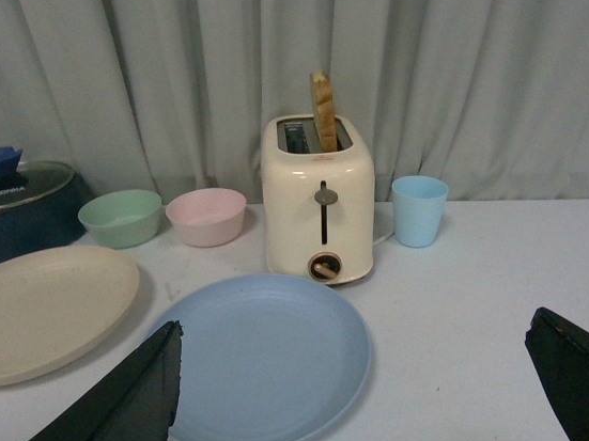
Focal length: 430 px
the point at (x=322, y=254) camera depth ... 48.7 cm
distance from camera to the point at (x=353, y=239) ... 48.7 cm
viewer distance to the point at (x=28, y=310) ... 49.8 cm
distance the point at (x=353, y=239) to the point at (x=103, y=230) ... 35.2 cm
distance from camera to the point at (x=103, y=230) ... 59.7 cm
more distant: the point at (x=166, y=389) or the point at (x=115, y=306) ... the point at (x=115, y=306)
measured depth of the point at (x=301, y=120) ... 61.0 cm
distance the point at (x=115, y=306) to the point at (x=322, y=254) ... 24.5 cm
